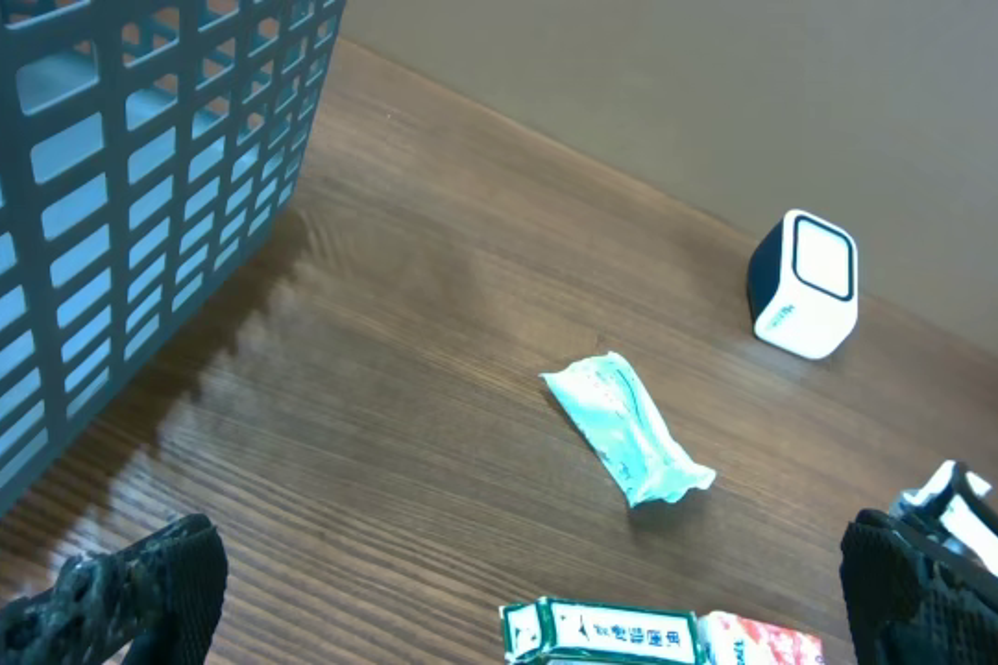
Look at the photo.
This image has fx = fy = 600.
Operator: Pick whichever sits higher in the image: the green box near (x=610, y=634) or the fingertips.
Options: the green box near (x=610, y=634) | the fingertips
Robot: the fingertips
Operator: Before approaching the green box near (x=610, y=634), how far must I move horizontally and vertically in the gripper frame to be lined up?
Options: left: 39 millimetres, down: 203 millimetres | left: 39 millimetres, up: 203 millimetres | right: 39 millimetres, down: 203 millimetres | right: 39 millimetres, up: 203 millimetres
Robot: right: 39 millimetres, down: 203 millimetres
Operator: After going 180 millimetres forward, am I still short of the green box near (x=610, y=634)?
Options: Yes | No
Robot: No
